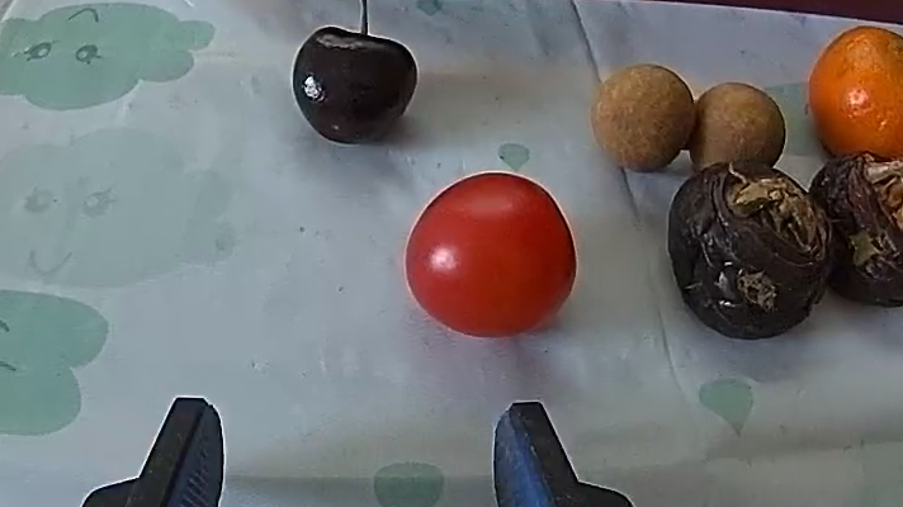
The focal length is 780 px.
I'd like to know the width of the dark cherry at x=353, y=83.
around 0.026 m

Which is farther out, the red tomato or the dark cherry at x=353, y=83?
the dark cherry

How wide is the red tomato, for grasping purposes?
around 0.031 m

